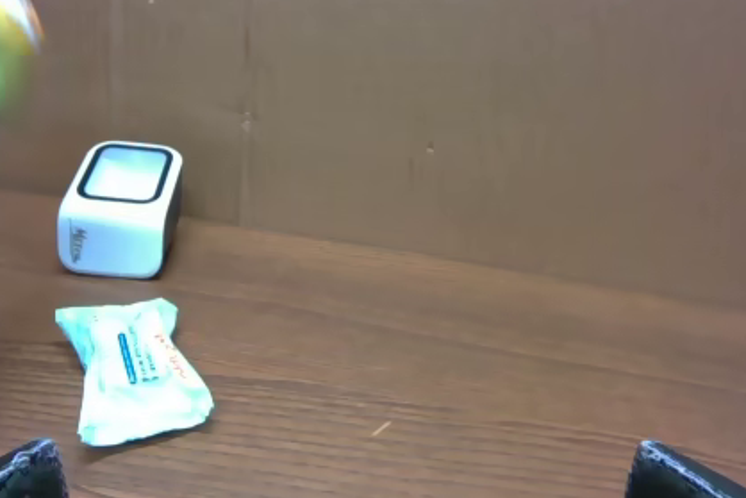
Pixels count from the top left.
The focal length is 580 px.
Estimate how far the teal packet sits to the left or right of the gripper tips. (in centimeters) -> Left: 11.4 centimeters.
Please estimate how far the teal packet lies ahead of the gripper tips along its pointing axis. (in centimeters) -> 19.8 centimeters.
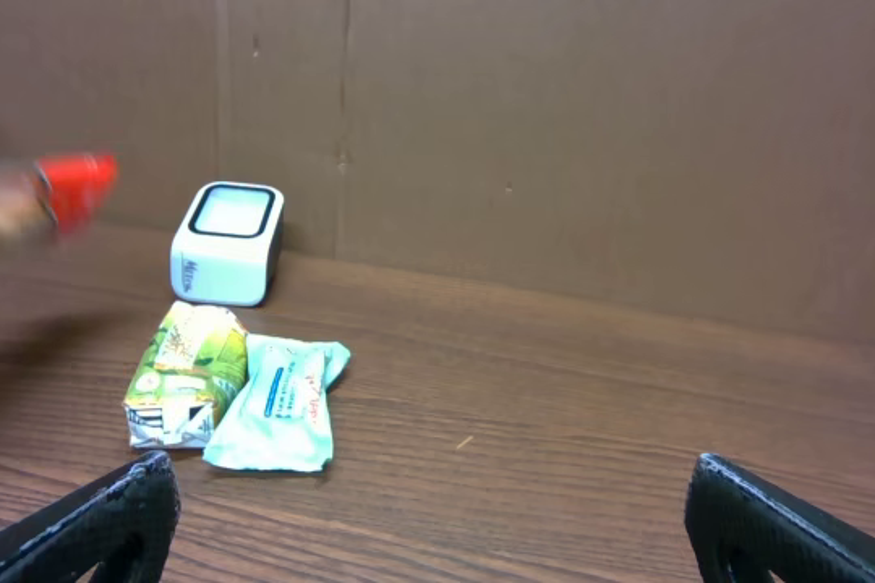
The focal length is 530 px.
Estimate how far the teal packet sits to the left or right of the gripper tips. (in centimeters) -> Left: 9.8 centimeters.
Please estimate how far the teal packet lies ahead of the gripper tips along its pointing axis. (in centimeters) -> 18.8 centimeters.
